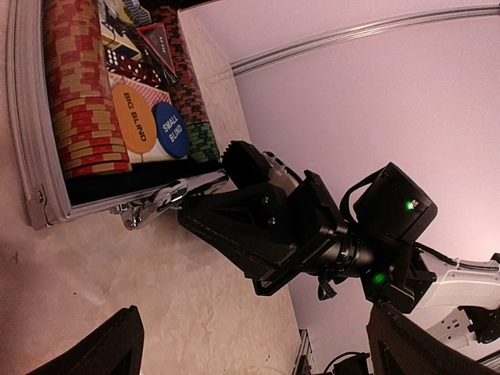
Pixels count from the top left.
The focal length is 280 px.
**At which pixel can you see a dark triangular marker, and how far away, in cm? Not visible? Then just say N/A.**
(156, 38), 20 centimeters

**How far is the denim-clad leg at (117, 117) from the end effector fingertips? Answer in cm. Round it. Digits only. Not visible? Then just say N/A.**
N/A

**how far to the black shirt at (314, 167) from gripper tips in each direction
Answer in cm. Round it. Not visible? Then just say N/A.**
N/A

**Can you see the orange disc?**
yes

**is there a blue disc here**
yes

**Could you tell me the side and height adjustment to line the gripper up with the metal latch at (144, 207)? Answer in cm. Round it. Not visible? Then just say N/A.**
6 to the left, 1 up

